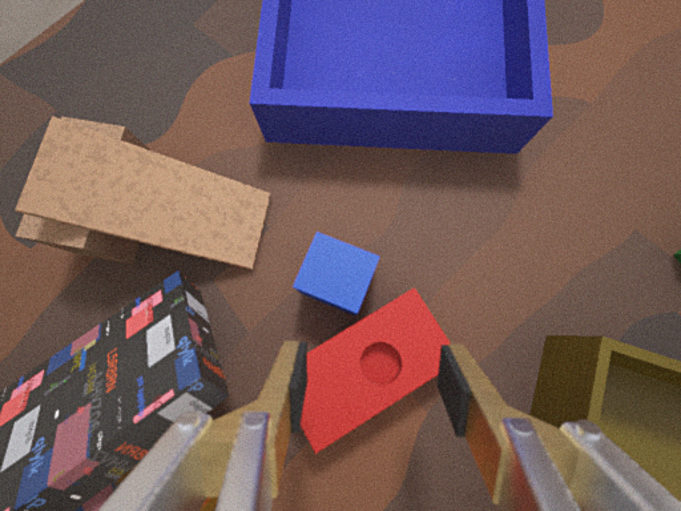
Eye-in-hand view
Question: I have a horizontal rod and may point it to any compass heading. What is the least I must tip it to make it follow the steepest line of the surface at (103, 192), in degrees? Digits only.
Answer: 30

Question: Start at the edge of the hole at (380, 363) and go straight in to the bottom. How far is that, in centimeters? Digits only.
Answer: 0.8

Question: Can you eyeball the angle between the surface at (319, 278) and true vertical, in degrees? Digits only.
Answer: 90

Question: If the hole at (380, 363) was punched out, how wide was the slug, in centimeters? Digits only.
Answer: 1.9

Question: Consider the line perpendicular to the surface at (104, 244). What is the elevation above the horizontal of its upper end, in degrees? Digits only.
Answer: 0

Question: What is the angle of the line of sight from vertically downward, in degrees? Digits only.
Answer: 12

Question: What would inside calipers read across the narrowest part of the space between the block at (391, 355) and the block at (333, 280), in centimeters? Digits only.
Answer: 0.3

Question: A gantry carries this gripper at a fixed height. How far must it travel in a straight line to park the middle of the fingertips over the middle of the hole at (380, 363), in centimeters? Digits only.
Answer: 0.8

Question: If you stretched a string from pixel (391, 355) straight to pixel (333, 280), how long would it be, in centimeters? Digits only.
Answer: 4.7

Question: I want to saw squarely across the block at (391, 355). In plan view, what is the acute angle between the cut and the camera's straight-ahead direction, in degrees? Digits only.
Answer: 31

